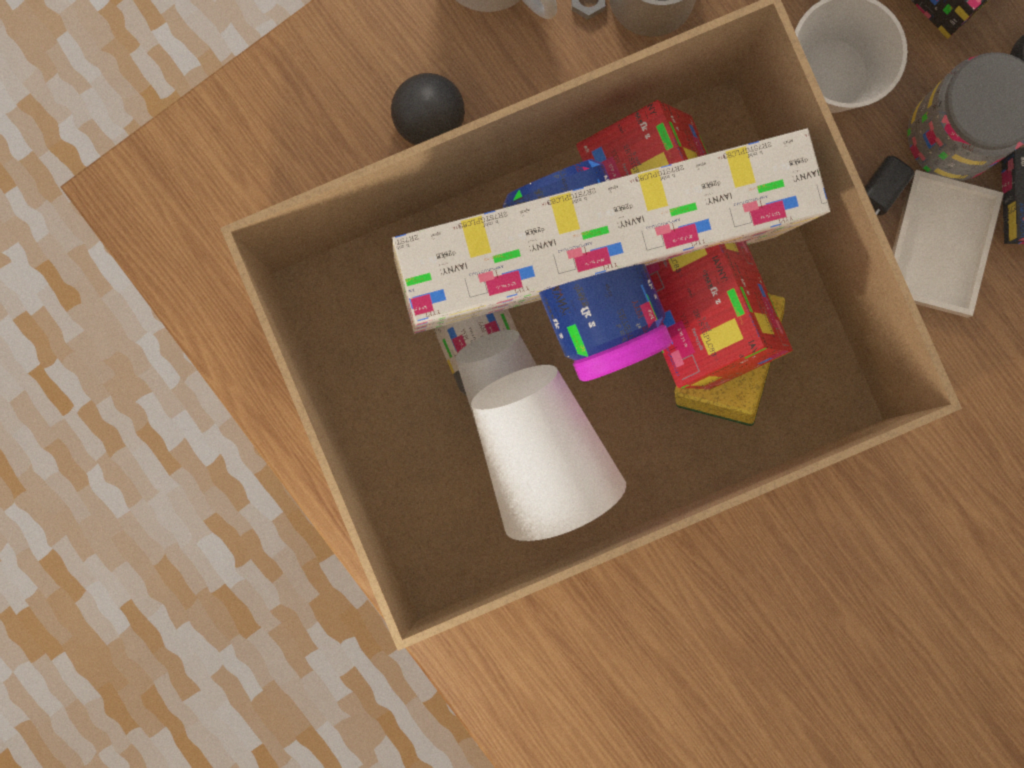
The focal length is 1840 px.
depth of the charger at pixel (887, 183)
Reply in plain English. The range from the camera to the charger at pixel (887, 183) is 1.40 metres.
Tell me the distance from the viewpoint to the ball at pixel (426, 107). Reply in plain English. The image puts the ball at pixel (426, 107) at a depth of 1.38 metres.
dist the charger at pixel (887, 183) to the cup at pixel (543, 455)? Reply in plain English. The straight-line distance between the charger at pixel (887, 183) and the cup at pixel (543, 455) is 0.38 metres.
Can you see whether the cup at pixel (543, 455) or the tray at pixel (945, 241) is farther from the camera? Reply in plain English. Looking at the cup at pixel (543, 455) and the tray at pixel (945, 241), the one further back is the tray.
How far off is the spot at (385, 305) from whoever took this picture? Reply in plain English. The estimated depth of the spot at (385, 305) from the camera is 1.42 metres.
please estimate depth for the spot at (438, 506)
Reply in plain English. The distance between the lens and the spot at (438, 506) is 1.41 metres.
